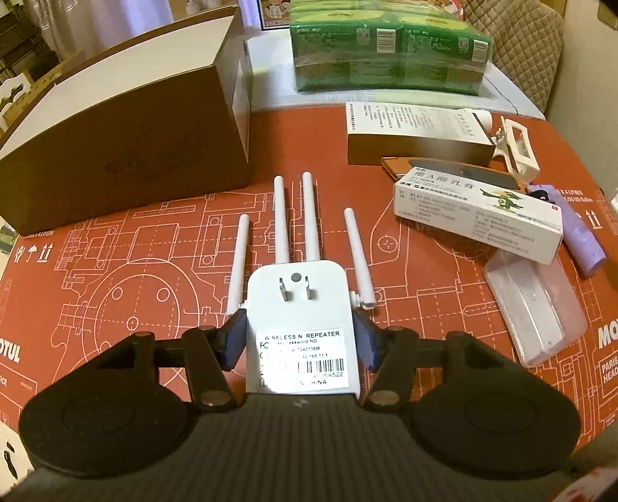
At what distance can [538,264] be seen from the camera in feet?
0.584

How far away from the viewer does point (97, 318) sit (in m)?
0.191

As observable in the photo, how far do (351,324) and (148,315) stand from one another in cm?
15.0

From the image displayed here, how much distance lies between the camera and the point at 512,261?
18.1 centimetres

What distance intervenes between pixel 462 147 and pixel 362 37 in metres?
0.175

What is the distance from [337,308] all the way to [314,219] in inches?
3.22

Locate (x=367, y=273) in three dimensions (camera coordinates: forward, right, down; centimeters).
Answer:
(17.7, 4.2, 1.8)

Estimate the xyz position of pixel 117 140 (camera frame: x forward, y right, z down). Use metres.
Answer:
(0.183, -0.145, -0.083)

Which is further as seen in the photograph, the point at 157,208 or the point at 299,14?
the point at 299,14

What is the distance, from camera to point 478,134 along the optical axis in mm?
221

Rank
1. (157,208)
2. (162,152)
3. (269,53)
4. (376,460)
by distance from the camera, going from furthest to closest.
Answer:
(269,53) → (157,208) → (162,152) → (376,460)

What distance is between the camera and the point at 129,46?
11.45 inches

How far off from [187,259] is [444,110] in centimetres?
27.9

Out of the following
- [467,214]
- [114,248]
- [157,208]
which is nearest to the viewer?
[467,214]

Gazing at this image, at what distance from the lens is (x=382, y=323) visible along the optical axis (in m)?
0.175

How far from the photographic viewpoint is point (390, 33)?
257mm

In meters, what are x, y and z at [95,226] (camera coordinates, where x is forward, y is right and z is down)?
(0.247, -0.216, -0.020)

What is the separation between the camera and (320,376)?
125 millimetres

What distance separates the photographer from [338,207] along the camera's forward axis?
23.1 centimetres

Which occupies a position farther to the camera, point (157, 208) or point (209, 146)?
point (157, 208)

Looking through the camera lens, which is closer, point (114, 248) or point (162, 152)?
point (162, 152)

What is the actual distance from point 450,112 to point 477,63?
137 millimetres

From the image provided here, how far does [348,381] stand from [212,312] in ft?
0.356
